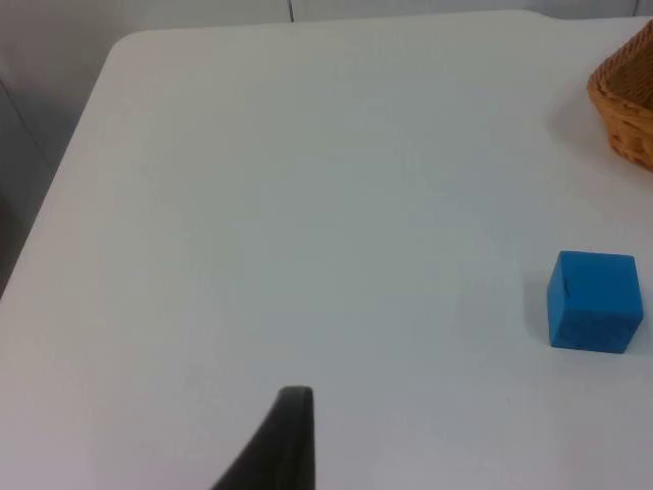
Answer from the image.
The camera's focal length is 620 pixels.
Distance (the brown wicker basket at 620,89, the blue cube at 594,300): 24.0 cm
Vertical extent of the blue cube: 4.8 cm
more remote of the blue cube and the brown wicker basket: the brown wicker basket
